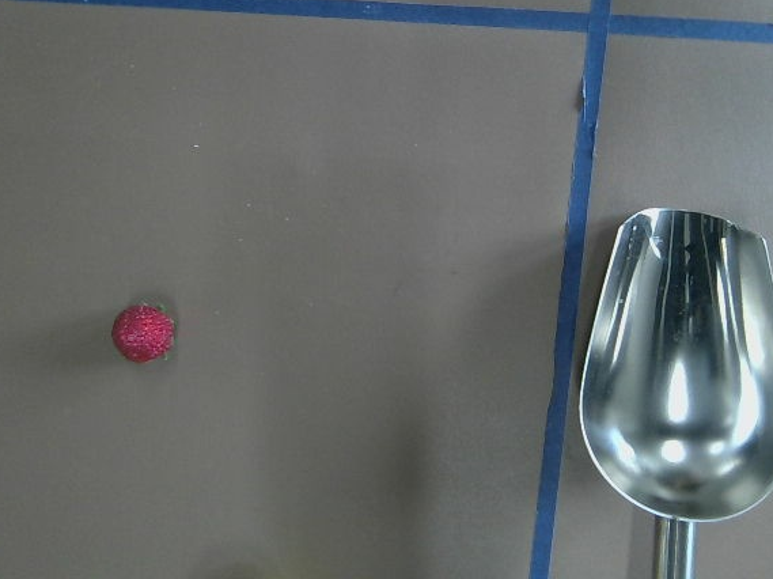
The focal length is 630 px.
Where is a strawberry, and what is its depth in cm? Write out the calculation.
Pixel: (143, 330)
Edges: (142, 305), (142, 362)
Span in pixels = 362 - 305 = 57 px
Real span ≈ 3.1 cm
Distance = focal length · real span / span in pixels = 630 · 3.1 / 57 = 34.3 cm
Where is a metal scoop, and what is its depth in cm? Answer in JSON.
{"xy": [686, 396], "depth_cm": 30.4}
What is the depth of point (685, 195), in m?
0.325
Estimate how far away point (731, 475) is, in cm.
29.2
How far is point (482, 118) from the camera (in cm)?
33.5
